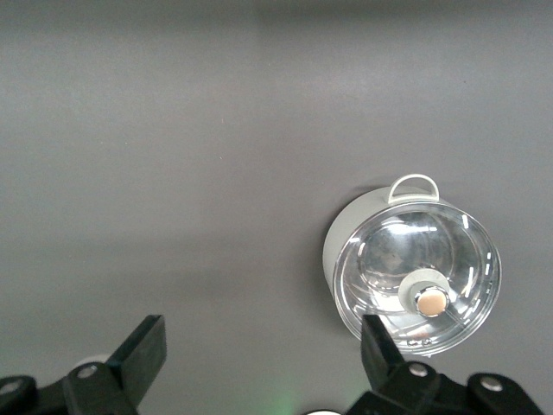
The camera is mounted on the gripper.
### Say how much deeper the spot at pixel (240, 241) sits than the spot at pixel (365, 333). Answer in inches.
18.5 inches

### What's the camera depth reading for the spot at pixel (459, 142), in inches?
22.1 inches

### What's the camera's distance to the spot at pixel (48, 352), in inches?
26.2 inches

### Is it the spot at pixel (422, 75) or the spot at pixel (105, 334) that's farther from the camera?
The spot at pixel (105, 334)

